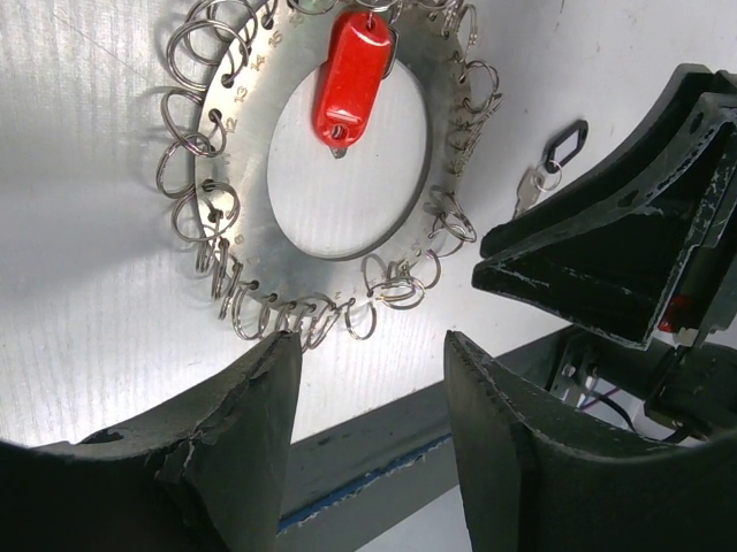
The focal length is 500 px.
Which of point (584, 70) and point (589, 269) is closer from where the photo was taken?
point (589, 269)

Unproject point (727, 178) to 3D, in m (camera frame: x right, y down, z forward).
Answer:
(0.120, -0.032, 0.163)

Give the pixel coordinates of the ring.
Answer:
[559, 169]

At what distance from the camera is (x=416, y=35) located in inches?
8.10

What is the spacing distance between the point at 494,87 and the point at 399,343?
0.143m

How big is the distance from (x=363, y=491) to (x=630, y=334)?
0.637ft

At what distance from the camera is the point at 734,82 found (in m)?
0.176

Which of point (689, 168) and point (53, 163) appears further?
point (689, 168)

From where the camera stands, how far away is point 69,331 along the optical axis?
16.1cm

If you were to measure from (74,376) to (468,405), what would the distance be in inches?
5.27

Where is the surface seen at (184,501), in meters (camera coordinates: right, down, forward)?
(-0.024, 0.029, 0.064)

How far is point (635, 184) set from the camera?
0.187m

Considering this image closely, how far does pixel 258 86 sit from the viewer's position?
17.1 centimetres

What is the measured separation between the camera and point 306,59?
179 mm

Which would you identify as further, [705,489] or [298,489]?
[298,489]

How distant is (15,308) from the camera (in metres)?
0.149

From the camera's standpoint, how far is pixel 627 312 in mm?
209

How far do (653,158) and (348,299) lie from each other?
0.476 ft
